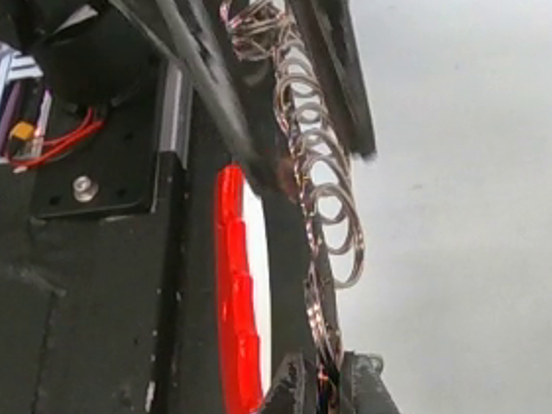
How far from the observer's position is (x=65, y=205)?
1.450 feet

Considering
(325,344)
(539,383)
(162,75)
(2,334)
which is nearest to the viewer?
(325,344)

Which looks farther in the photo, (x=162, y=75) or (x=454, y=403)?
(x=162, y=75)

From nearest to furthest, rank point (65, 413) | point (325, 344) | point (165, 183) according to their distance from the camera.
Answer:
point (325, 344)
point (65, 413)
point (165, 183)

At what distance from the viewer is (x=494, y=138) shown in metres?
0.414

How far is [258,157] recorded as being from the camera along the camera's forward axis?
0.140 m

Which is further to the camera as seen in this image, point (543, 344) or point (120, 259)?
point (120, 259)

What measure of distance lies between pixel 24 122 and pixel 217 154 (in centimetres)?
12.9

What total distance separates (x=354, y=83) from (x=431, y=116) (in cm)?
30.7

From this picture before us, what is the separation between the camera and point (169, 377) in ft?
1.240

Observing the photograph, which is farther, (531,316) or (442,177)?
(442,177)

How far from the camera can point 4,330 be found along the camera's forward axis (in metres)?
0.408

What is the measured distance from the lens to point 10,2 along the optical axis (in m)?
0.391

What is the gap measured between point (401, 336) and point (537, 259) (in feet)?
0.254

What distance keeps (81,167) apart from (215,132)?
0.081m

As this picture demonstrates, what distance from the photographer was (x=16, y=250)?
43.7 centimetres

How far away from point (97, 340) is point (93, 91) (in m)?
0.150

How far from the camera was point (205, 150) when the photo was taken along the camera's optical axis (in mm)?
465

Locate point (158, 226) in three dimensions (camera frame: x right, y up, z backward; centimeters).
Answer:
(-6.3, -1.1, -42.4)

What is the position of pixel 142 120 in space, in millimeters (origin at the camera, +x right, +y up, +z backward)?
(-77, 49, -462)

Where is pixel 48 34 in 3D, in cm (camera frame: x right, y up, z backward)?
(-11.5, 8.7, -41.0)

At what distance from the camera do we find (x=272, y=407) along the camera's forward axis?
11.1 cm

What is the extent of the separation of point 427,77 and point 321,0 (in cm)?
33.0
